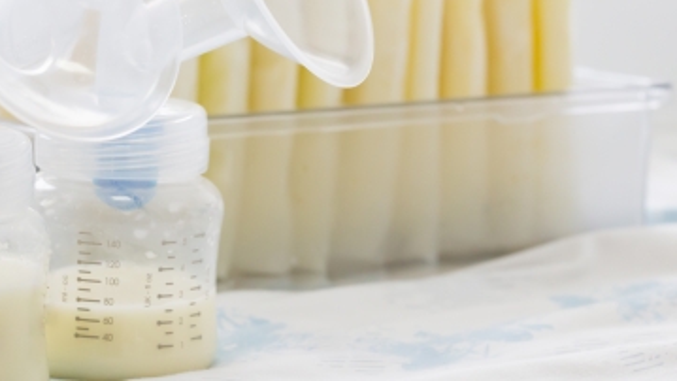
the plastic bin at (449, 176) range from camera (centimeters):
88
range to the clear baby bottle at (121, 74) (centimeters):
67
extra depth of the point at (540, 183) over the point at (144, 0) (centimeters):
22
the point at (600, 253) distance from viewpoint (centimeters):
88
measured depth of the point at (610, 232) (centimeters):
90
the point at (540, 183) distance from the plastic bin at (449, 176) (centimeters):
4
